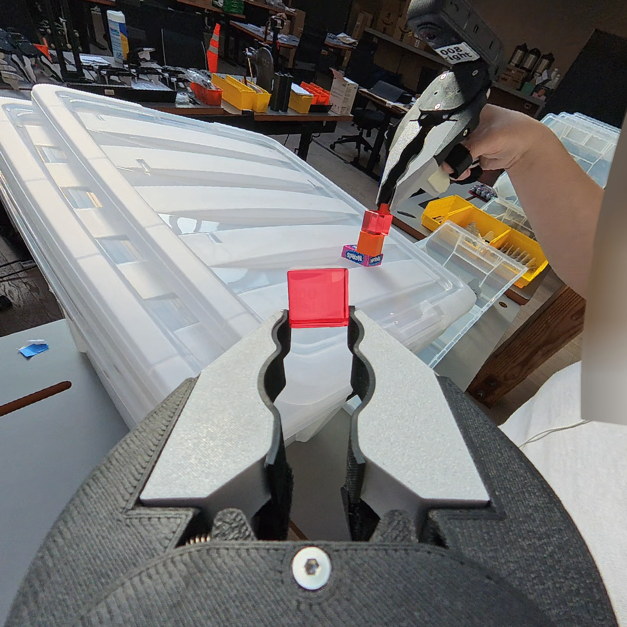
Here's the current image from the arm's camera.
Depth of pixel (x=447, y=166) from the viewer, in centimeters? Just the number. 37.5
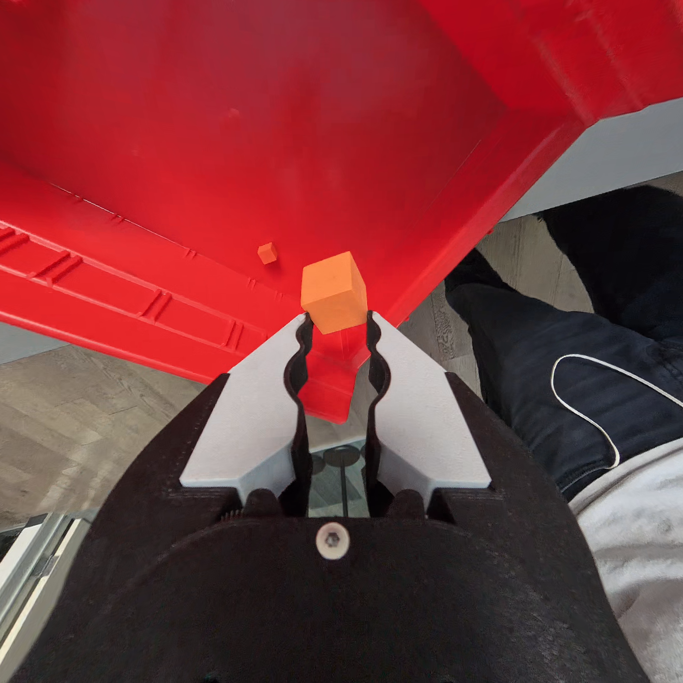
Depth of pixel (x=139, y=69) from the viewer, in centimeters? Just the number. 15.0
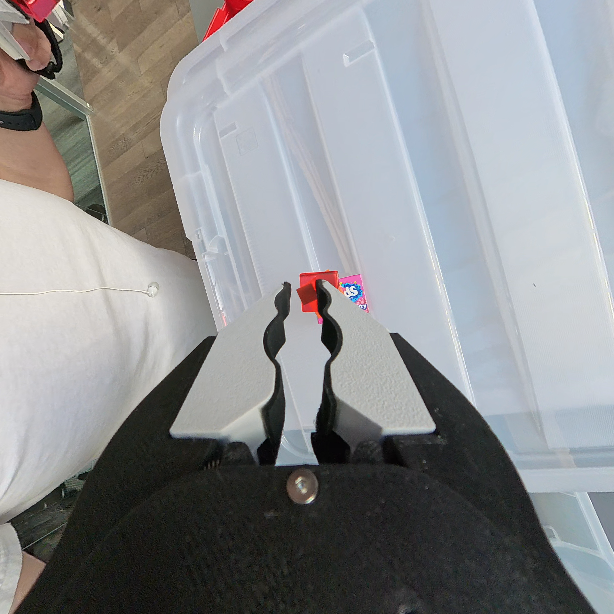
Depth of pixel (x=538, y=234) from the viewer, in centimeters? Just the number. 17.4
